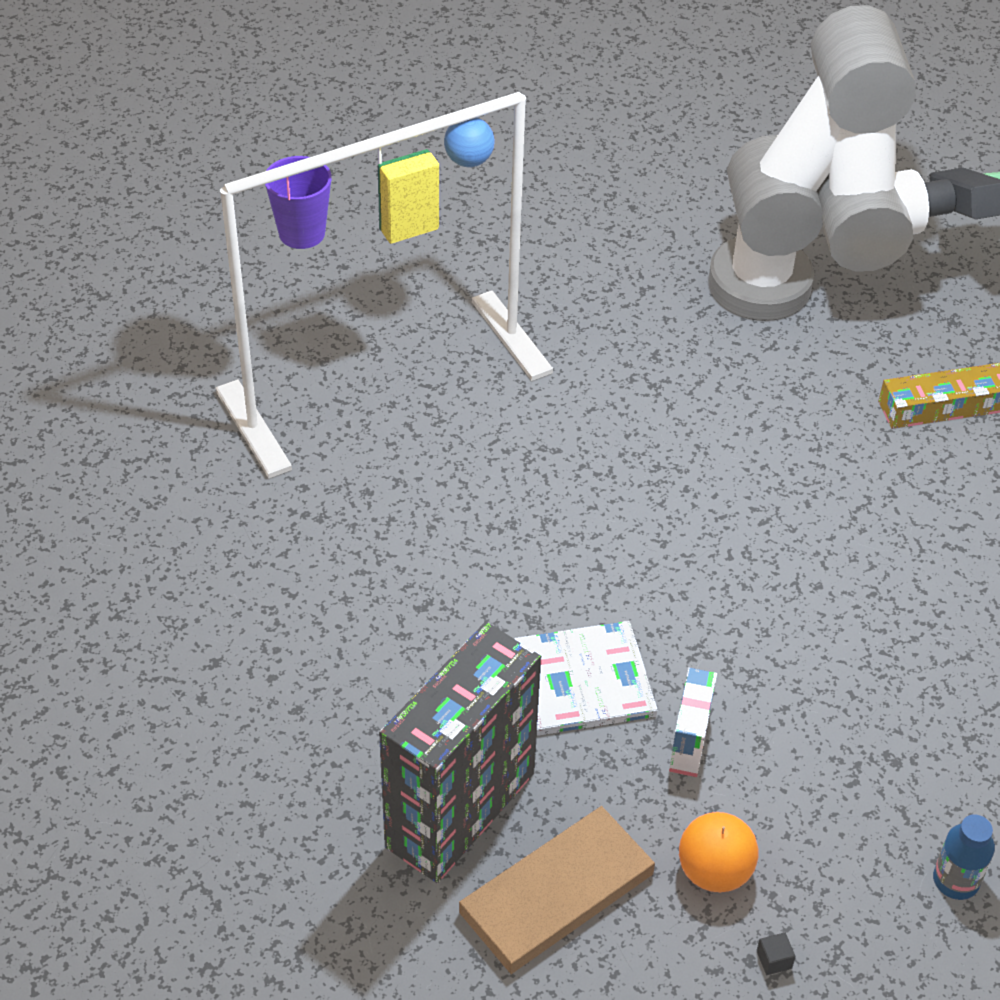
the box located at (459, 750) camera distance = 1.8 m
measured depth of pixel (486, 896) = 1.8 m
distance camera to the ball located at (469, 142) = 2.1 m
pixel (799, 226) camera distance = 2.3 m
